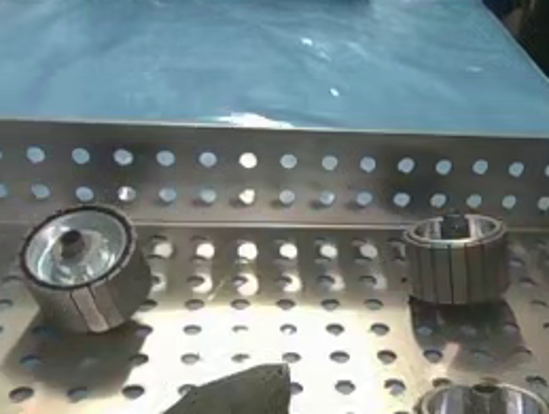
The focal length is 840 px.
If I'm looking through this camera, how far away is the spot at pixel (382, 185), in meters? 0.324 m.
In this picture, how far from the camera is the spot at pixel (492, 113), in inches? 17.6 in.
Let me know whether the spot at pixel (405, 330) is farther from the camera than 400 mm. No.
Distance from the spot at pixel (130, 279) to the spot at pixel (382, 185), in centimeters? 10.9 cm.
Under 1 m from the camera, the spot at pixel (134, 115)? Yes.
